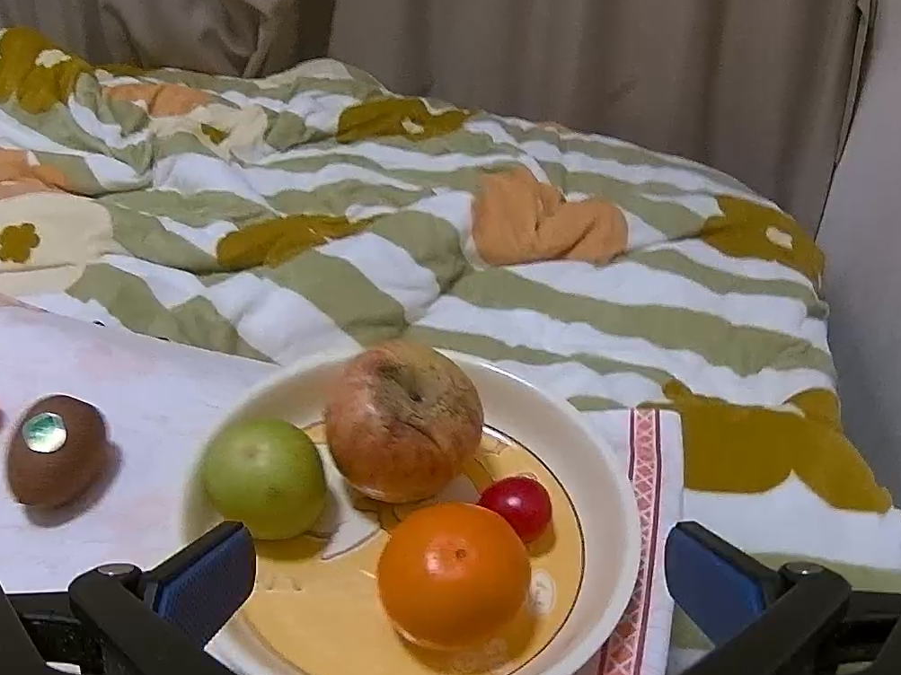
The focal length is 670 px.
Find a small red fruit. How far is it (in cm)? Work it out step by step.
Position in the image: (517, 497)
Endpoints: (496, 482), (547, 525)
Size in pixels = √((547 - 496)² + (525 - 482)²) = 67 px
Physical size ≈ 3.0 cm
Depth = focal length · physical size / size in pixels = 670 · 3.0 / 67 = 30.0 cm
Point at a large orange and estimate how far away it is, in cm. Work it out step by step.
Position in the image: (453, 574)
Endpoints: (377, 575), (530, 575)
Size in pixels = 530 - 377 = 153 px
Physical size ≈ 5.7 cm
Depth = focal length · physical size / size in pixels = 670 · 5.7 / 153 = 25.0 cm
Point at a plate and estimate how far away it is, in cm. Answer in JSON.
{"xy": [587, 557], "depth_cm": 28.8}
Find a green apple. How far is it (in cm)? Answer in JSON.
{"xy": [263, 477], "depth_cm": 26.2}
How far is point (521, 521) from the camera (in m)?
0.284
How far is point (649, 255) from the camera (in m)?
0.857
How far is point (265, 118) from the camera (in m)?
1.082
